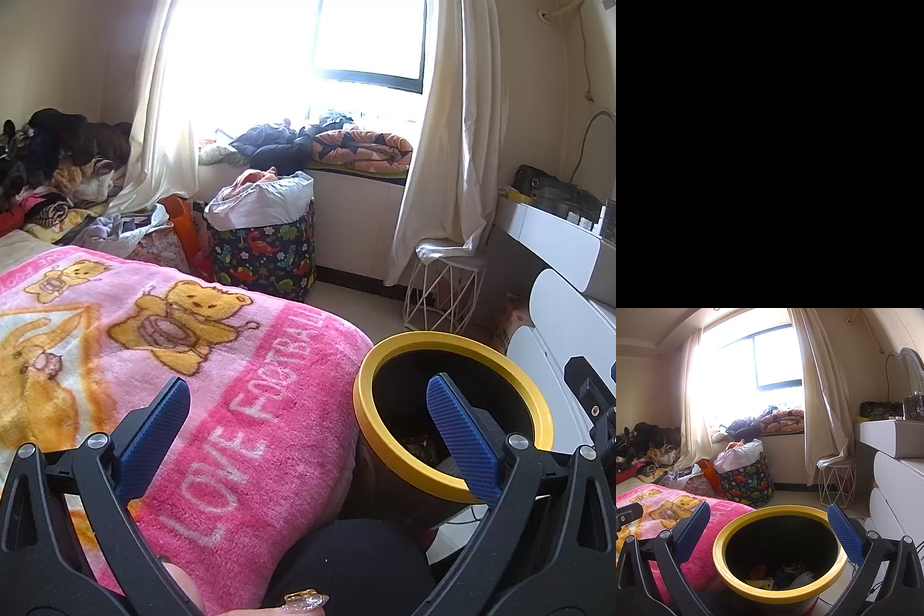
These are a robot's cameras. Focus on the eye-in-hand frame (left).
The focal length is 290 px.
closer one (the pink blanket at [129, 341], point [280, 418]) - Point [280, 418]
point [158, 144]/point [74, 377] farther from lens - Point [158, 144]
depth of point [105, 470] - 2 inches
estimated 3D distance, the pink blanket at [129, 341] to point [407, 160] - 57 inches
depth order point [407, 160] vs point [170, 152] - farther - Point [170, 152]
point [291, 333] depth value - 17 inches
